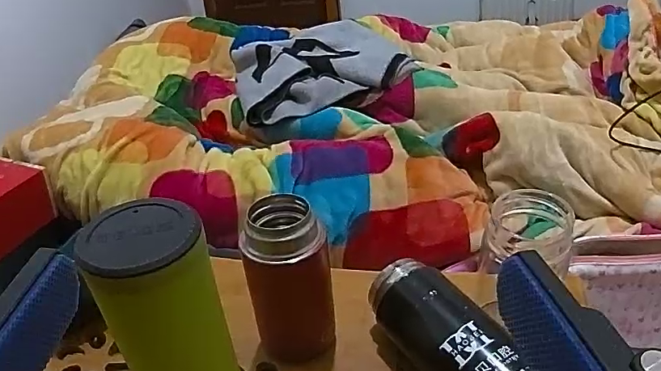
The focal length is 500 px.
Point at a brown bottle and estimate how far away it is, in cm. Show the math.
Location: (283, 238)
Edge pixels: (247, 286), (330, 268)
Apparent size = sqrt((330 - 247)^2 + (286 - 268)^2) = 85 px
True size: about 5.8 cm
Depth = focal length * true size / apparent size = 500 * 5.8 / 85 = 34.1 cm
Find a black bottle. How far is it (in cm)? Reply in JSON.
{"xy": [454, 343], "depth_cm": 28.3}
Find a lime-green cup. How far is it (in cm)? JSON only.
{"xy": [143, 259], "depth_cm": 21.0}
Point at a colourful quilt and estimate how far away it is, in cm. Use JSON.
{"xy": [143, 136], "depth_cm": 75.4}
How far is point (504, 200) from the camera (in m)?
0.330
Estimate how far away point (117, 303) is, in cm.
21.4
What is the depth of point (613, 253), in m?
0.464
